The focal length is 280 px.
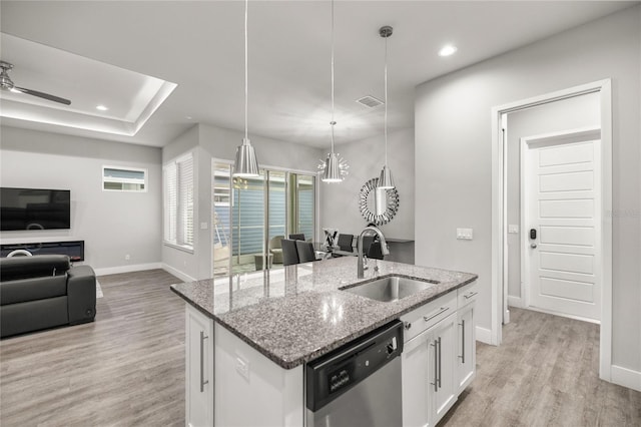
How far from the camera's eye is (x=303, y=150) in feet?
21.9

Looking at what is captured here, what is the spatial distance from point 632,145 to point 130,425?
4069 mm

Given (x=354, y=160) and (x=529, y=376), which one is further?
(x=354, y=160)

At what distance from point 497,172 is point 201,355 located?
2979 mm

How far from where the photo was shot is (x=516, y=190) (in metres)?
3.99

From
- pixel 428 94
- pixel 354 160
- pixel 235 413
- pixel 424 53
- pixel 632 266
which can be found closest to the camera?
pixel 235 413

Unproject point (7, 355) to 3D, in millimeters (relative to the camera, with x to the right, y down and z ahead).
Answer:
(-2978, 1348, 2693)

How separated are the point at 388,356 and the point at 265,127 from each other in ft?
15.7

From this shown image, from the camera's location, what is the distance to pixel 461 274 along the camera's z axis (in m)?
2.17

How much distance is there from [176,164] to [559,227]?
21.9ft

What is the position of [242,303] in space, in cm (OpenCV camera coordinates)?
(-41, 47, 149)

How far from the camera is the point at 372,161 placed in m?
6.05

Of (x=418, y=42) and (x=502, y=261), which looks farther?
(x=502, y=261)

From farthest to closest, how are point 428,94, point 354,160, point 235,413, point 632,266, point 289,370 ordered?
point 354,160 → point 428,94 → point 632,266 → point 235,413 → point 289,370

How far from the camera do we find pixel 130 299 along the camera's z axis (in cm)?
442

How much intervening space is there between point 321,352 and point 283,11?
243 cm

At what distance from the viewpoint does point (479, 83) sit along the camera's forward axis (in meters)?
2.97

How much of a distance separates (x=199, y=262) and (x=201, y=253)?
0.17 meters

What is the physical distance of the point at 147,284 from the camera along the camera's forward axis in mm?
5336

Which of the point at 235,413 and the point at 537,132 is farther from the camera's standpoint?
the point at 537,132

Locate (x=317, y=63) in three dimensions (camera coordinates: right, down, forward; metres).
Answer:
(-0.03, -1.60, 3.03)

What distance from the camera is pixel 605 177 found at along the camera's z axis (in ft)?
7.37

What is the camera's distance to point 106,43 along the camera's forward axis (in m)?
2.64
